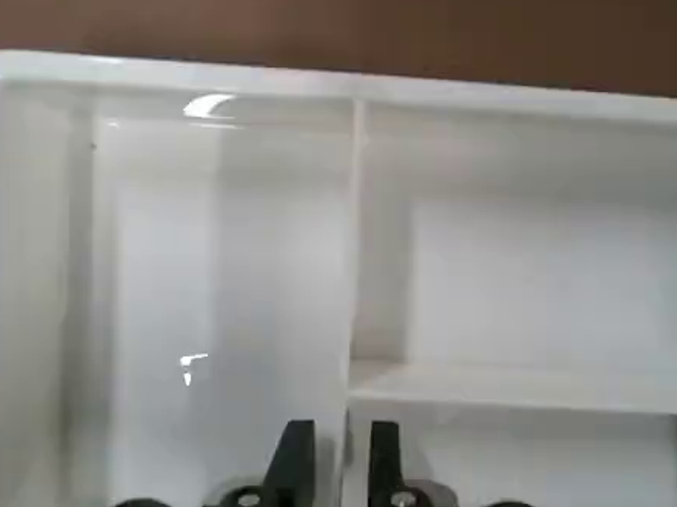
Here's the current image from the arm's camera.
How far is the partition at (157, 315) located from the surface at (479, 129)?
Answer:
It's about 103mm.
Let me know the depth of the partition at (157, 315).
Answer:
Looks like 168mm.
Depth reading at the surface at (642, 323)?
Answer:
About 166mm from the camera.
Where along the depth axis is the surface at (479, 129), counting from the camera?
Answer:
The depth is 163mm.
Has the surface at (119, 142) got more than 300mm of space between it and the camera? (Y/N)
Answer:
N
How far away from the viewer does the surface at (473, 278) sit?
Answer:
Roughly 166mm.
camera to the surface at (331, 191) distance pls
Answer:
166mm or so.
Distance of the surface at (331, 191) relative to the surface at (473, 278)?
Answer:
Roughly 47mm.
